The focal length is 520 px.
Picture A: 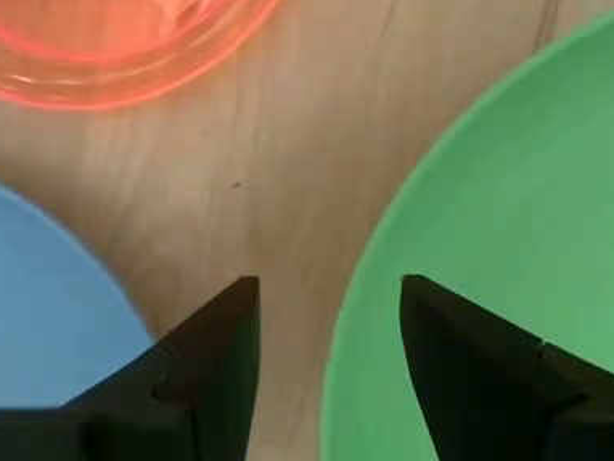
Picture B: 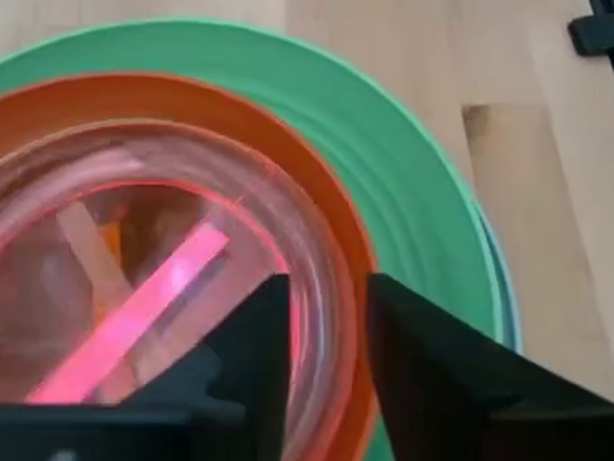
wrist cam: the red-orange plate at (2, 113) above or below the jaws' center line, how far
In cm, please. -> up 2.4 cm
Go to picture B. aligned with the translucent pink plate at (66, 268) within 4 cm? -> no
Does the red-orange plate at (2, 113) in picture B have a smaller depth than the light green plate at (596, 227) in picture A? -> no
